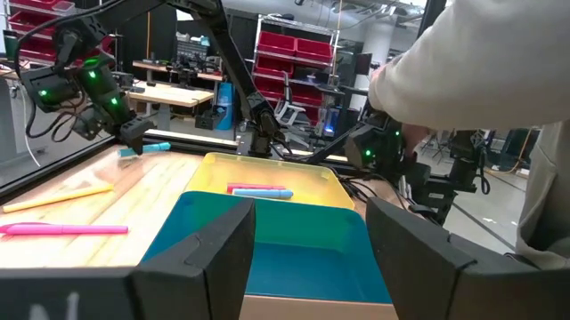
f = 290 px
the pink marker at 24,228 along-axis offset from the jaw tips: 210 mm
left or right from the gripper to the pink marker at 24,228: left
